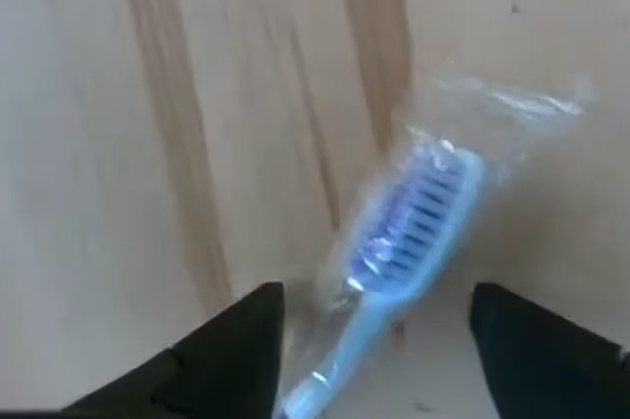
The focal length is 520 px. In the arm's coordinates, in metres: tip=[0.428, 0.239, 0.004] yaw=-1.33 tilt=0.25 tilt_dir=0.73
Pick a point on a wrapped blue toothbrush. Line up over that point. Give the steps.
Wrapped blue toothbrush: at (391, 276)
Where the gripper would land: (390, 316)
Offset right in the picture ≈ 0.000 m
Offset up in the picture ≈ 0.013 m
Picture right, in the arm's axes = (cos(yaw), sin(yaw)) = (cos(-1.33), sin(-1.33)) = (0.238, -0.971)
Picture up, in the arm's axes = (-sin(yaw), cos(yaw)) = (0.971, 0.238)
Move = offset right × picture right + offset up × picture up = 0.000 × (0.238, -0.971) + 0.013 × (0.971, 0.238) = (0.013, 0.003) m
New position = tip + move = (0.428, 0.239) + (0.013, 0.003) = (0.441, 0.242) m
Distance to move = √(0.013² + 0.003²) = 0.013 m
Lined up to begin with (within 0.02 m)? 0.013 < 0.02, so yes
